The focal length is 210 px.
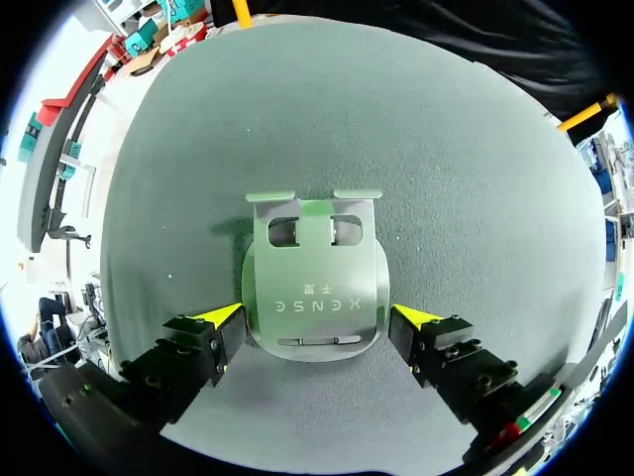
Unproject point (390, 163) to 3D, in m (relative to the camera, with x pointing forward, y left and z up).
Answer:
(0.120, -0.045, 0.043)

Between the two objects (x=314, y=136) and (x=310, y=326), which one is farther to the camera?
(x=314, y=136)

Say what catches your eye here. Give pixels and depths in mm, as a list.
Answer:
- stand (312, 283): 95 mm

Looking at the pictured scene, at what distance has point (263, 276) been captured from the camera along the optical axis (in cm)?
9.5

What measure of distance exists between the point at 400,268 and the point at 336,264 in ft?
0.146

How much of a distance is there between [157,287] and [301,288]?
0.107 m

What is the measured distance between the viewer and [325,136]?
0.121 metres

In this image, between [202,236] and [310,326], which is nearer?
[310,326]

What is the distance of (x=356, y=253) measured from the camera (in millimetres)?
97

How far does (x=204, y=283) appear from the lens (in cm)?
11.2

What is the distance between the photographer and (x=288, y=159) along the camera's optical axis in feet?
0.391

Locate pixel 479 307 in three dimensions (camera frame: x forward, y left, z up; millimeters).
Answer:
(113, -119, -55)

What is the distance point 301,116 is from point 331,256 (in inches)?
3.63

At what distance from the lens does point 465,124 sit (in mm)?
124

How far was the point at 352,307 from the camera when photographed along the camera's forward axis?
0.308ft

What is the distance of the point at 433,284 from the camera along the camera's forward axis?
0.114 meters

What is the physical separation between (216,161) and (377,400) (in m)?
0.196
